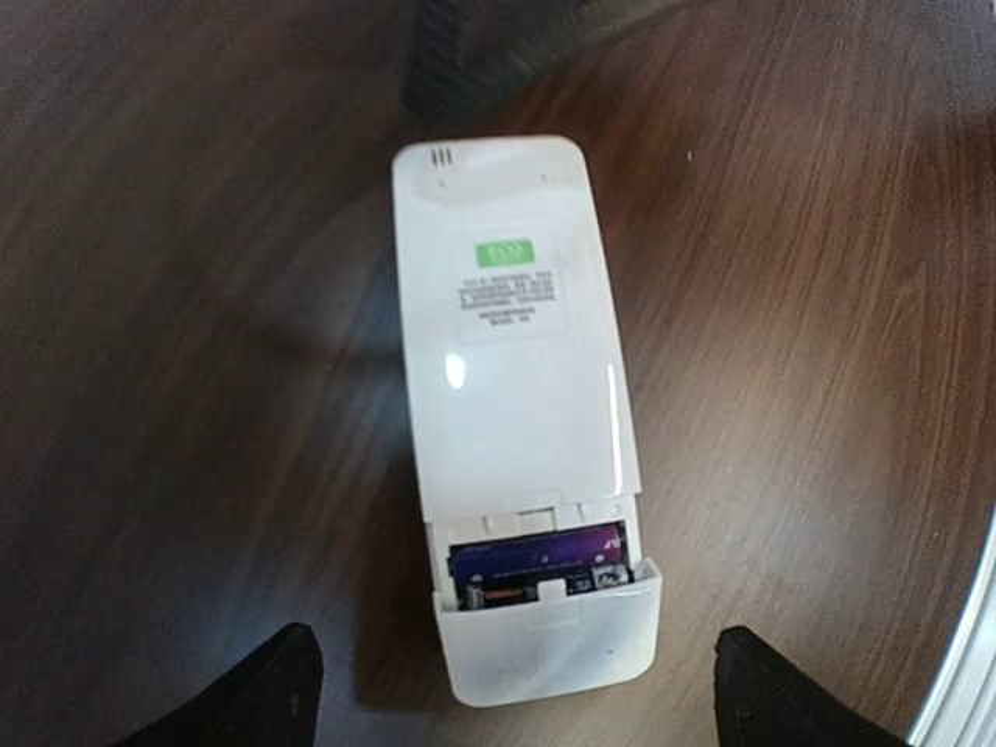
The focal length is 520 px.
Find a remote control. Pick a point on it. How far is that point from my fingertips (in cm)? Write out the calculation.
Where the fingertips would meet: at (516, 660), depth ≈ 9.3 cm
Remote control: at (514, 391), depth ≈ 12.6 cm
Ahead = object depth - fingertip depth = 12.6 - 9.3 = 3.3 cm
Right of the fingertips ≈ 0.0 cm
Down from the fingertips ≈ -5.2 cm
Distance = sqrt(ahead^2 + right^2 + down^2) = sqrt(3.3^2 + 0.0^2 + (-5.2)^2) = 6.2 cm
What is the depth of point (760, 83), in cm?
17.5
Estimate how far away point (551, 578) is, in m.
0.12
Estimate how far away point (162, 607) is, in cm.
12.4
